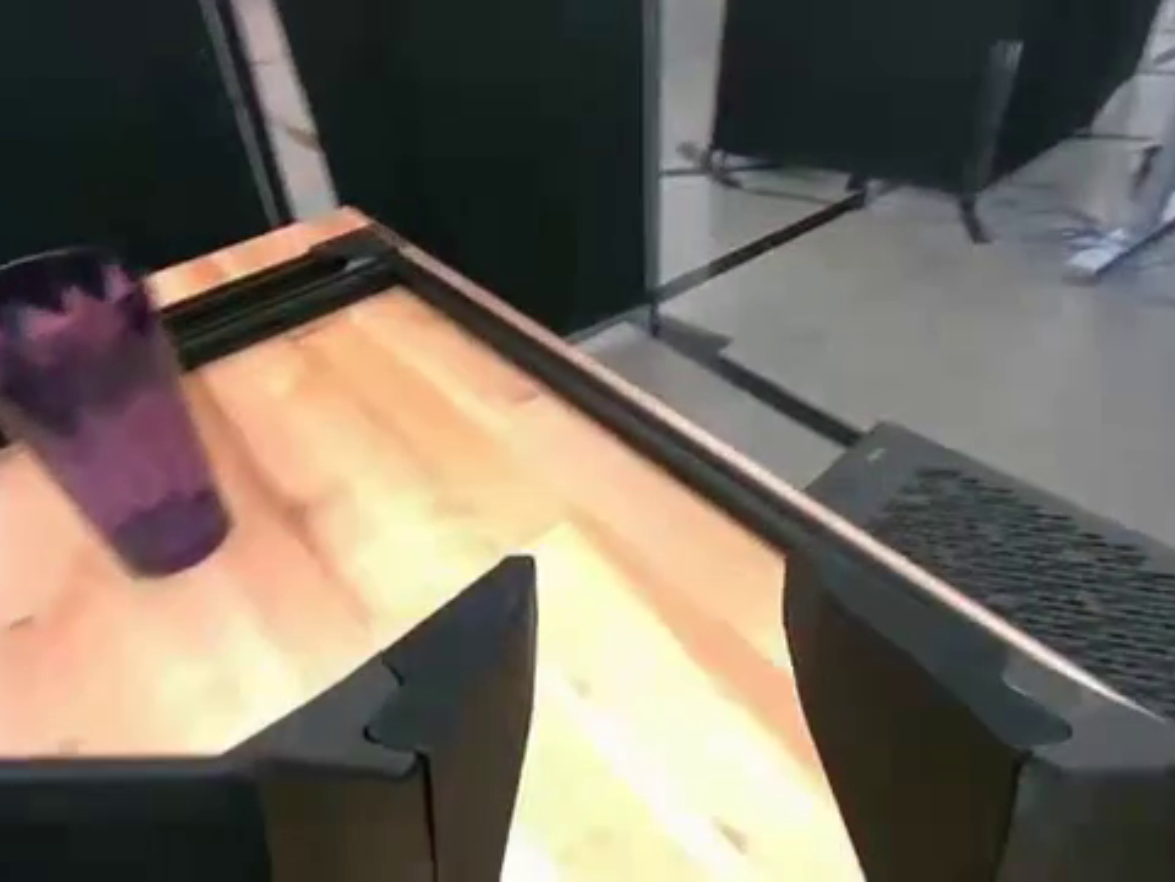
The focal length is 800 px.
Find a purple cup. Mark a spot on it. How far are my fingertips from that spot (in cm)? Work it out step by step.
Where the fingertips would meet: pixel (656, 580), depth ≈ 10.9 cm
Purple cup: pixel (79, 407), depth ≈ 35.5 cm
Forward = object depth - fingertip depth = 35.5 - 10.9 = 24.6 cm
Right of the fingertips ≈ -23.6 cm
Down from the fingertips ≈ -3.5 cm
Distance = sqrt(forward^2 + right^2 + down^2) = sqrt(24.6^2 + (-23.6)^2 + (-3.5)^2) = 34.3 cm
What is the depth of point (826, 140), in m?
2.735
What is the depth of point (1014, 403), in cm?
179.4
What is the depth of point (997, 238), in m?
2.409
